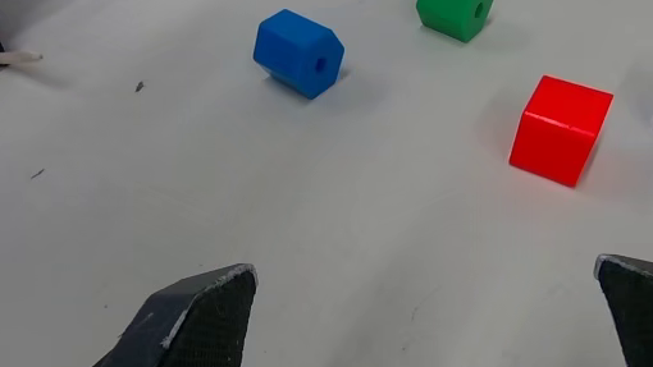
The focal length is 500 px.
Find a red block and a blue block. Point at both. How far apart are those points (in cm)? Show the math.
Red block: at (561, 128), depth ≈ 18.6 cm
Blue block: at (298, 53), depth ≈ 21.4 cm
Difference in the image plane ≈ 10.9 cm
Depth difference = 21.4 − 18.6 = 2.8 cm
Distance = √(difference in the image plane² + depth difference²) = √(10.9² + 2.8²) = 11.3 cm
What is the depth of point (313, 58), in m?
0.219
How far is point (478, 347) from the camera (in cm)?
16.1
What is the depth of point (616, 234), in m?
0.190
